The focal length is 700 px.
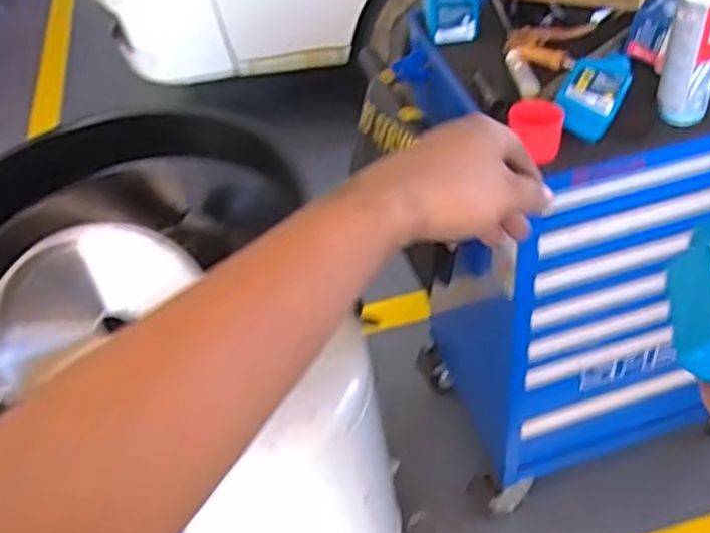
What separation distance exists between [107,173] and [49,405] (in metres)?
0.620

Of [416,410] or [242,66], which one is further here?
[242,66]

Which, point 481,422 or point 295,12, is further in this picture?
point 295,12

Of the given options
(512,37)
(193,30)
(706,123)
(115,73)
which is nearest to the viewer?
(706,123)

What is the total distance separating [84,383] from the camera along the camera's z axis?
0.917 ft

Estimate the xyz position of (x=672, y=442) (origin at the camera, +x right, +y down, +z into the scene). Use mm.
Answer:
(667, 370, 1409)

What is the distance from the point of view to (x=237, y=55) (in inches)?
80.74

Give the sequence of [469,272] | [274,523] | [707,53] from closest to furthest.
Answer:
[707,53], [469,272], [274,523]

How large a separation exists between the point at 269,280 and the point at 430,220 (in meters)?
0.092

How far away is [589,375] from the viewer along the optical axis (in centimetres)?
120.5

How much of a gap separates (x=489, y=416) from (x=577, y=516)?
283mm

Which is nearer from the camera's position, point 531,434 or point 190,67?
point 531,434

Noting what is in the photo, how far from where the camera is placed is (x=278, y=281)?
1.073 feet

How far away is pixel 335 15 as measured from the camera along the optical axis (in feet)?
6.732

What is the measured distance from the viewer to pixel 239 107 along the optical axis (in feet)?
7.275

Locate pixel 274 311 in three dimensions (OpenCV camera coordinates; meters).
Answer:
(-0.036, 0.021, 0.324)

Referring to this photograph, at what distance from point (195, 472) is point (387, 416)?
1.393m

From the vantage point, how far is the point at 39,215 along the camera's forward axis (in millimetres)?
840

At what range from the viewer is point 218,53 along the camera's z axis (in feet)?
6.675

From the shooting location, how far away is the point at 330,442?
0.986 m

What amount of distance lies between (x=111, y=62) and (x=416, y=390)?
1.433 m

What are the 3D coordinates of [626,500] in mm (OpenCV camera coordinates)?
(575, 497, 1428)

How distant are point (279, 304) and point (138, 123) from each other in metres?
0.578
